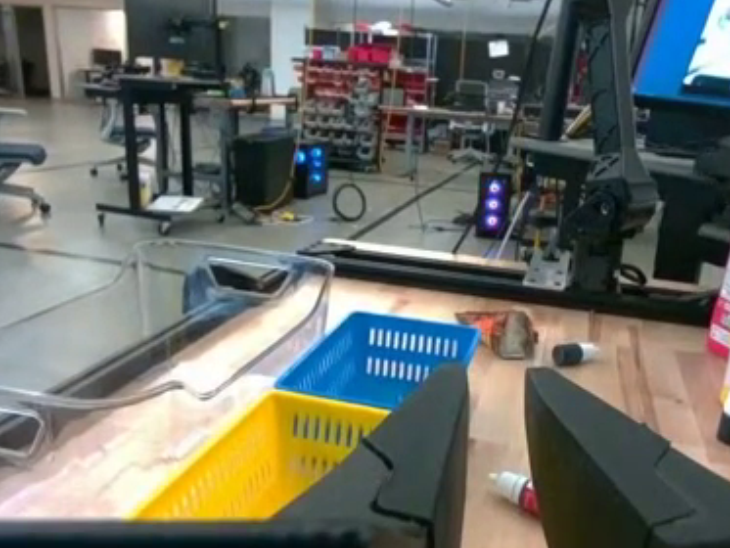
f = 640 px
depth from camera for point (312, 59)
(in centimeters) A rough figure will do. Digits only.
410
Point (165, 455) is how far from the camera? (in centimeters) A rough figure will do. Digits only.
40
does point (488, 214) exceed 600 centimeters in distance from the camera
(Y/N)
N
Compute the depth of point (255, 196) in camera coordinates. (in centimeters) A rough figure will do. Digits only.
376
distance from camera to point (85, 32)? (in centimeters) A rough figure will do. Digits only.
465
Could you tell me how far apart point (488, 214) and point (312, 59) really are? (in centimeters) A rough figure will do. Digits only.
166
